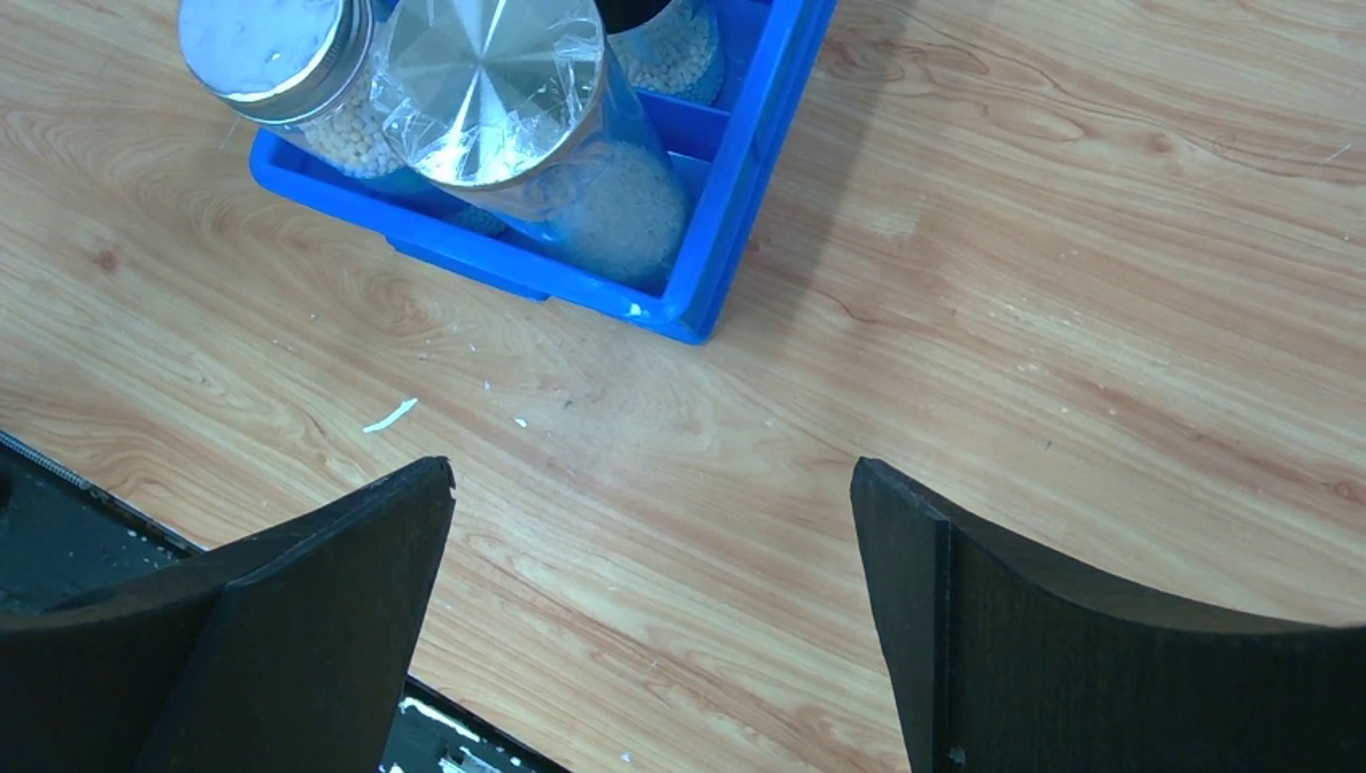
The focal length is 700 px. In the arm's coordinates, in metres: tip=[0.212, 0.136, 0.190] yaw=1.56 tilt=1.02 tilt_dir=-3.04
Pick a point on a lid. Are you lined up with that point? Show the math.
Lid: pixel (490, 63)
Going straight down, the gripper lands at: (732, 478)
Offset right in the image ≈ -0.047 m
Offset up in the image ≈ 0.107 m
Image right, in the arm's axes = (cos(yaw), sin(yaw)) = (cos(1.56), sin(1.56)) = (0.011, 1.000)
Image up, in the arm's axes = (-sin(yaw), cos(yaw)) = (-1.000, 0.011)
Move = offset right * image right + offset up * image up = -0.047 * (0.011, 1.000) + 0.107 * (-1.000, 0.011) = (-0.108, -0.046) m
Goal = tip + move = (0.212, 0.136) + (-0.108, -0.046) = (0.104, 0.090) m
Length of the move = sqrt((-0.108)^2 + (-0.046)^2) = 0.117 m
Lined up (within 0.02 m)? 0.117 >= 0.02, so no
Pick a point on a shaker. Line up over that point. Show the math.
Shaker: pixel (519, 128)
Going straight down, the gripper lands at: (732, 478)
Offset right in the image ≈ -0.038 m
Offset up in the image ≈ 0.089 m
Image right, in the arm's axes = (cos(yaw), sin(yaw)) = (cos(1.56), sin(1.56)) = (0.011, 1.000)
Image up, in the arm's axes = (-sin(yaw), cos(yaw)) = (-1.000, 0.011)
Move = offset right * image right + offset up * image up = -0.038 * (0.011, 1.000) + 0.089 * (-1.000, 0.011) = (-0.089, -0.037) m
Goal = tip + move = (0.212, 0.136) + (-0.089, -0.037) = (0.123, 0.099) m
Length of the move = sqrt((-0.089)^2 + (-0.037)^2) = 0.096 m
Lined up to begin with (within 0.02 m)? 0.096 >= 0.02, so no
